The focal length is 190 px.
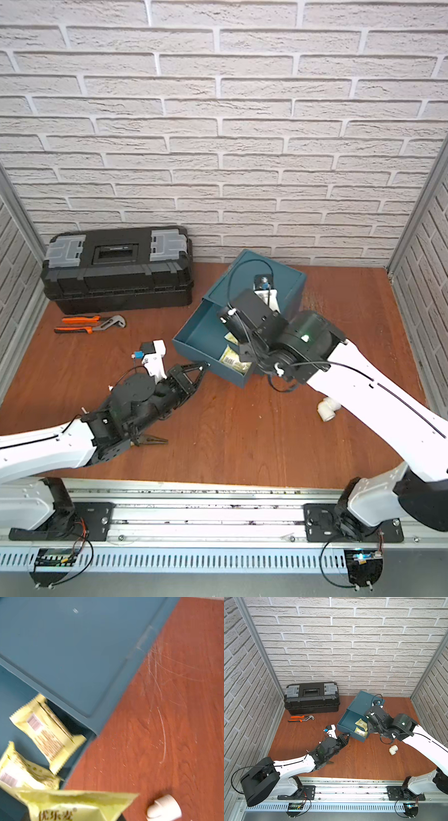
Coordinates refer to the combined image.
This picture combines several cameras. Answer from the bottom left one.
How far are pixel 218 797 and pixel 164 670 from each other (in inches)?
11.18

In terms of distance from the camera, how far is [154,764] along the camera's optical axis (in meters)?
0.420

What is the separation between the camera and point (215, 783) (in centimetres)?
44.2

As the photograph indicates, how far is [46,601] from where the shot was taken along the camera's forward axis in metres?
0.218

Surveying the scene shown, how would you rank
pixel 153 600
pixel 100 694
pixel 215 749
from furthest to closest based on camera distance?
pixel 215 749 → pixel 153 600 → pixel 100 694

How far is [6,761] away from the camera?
0.653 feet

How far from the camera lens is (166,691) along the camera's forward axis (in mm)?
490

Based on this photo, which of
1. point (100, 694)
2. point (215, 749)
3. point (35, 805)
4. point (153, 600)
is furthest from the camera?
point (215, 749)

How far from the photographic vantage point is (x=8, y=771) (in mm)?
196

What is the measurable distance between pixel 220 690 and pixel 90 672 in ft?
1.408

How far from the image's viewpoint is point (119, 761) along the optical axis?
0.407m

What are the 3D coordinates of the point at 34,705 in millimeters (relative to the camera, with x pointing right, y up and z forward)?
(-100, 4, 228)

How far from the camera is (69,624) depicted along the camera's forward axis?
0.704 ft

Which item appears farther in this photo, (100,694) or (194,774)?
(194,774)

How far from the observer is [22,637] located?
194 mm

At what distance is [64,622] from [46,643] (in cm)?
3.4

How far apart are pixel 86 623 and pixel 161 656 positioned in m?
0.345

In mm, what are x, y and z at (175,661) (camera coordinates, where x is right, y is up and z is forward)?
(156, 112, 531)

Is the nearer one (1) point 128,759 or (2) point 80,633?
(2) point 80,633

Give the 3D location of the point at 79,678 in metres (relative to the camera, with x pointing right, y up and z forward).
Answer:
(-0.035, 0.029, 0.196)

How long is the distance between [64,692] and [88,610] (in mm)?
104

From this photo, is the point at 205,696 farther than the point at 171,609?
Yes

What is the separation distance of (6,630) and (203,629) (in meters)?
0.550
